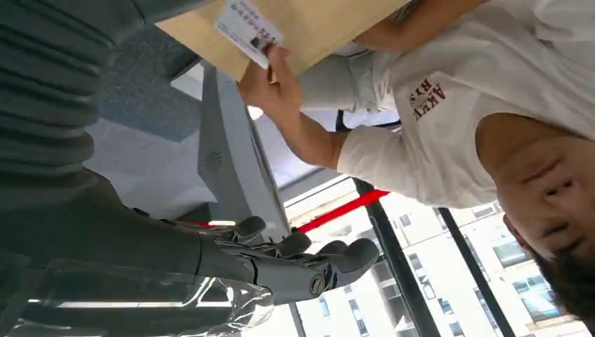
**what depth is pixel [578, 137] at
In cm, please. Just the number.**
43.6

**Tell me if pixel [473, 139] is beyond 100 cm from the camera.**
no

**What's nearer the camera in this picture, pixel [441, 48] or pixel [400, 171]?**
pixel [441, 48]

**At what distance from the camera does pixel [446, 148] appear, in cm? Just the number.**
64.6

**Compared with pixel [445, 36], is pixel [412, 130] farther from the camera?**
yes

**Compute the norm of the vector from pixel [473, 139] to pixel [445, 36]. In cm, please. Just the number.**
20.7

